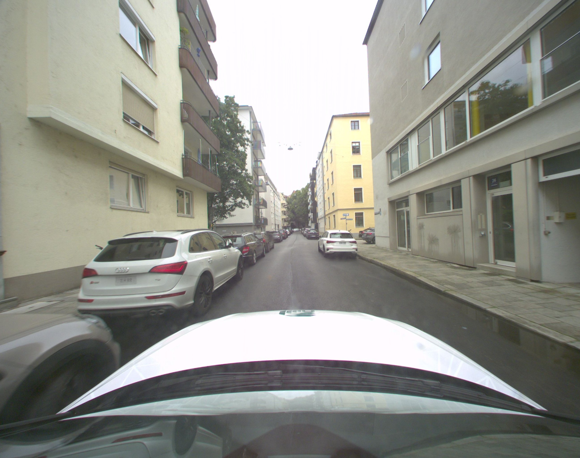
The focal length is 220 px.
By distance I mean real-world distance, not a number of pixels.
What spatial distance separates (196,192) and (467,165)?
1333 cm

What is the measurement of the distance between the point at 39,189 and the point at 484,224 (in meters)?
12.0

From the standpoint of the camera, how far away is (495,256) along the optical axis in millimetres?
6564

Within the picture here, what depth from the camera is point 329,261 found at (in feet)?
32.9

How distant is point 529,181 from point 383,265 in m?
4.76

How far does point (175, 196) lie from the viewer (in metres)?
11.0

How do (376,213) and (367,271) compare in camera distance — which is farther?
(376,213)

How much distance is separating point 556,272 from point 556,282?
1.31 ft

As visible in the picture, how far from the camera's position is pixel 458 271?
6.44m

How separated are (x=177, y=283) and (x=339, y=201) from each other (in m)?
27.7

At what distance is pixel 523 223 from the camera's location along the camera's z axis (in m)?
5.25

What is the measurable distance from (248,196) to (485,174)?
49.2 feet

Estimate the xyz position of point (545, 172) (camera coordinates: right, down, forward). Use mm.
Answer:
(5662, -1226, 4890)

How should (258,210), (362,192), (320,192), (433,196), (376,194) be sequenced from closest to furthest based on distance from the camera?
(433,196)
(376,194)
(362,192)
(258,210)
(320,192)

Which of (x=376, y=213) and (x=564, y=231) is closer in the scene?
(x=564, y=231)

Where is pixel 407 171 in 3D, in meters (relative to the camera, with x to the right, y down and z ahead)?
(5.65, -2.77, 10.80)

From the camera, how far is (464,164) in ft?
23.5

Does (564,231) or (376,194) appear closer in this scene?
(564,231)

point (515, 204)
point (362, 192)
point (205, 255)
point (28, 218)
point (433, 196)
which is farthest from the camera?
point (362, 192)

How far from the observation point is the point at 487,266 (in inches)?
250

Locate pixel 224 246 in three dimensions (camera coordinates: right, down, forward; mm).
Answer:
(-1932, 516, 6042)

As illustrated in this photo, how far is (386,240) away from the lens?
1369 cm

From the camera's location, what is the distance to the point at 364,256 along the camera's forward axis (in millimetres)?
10959
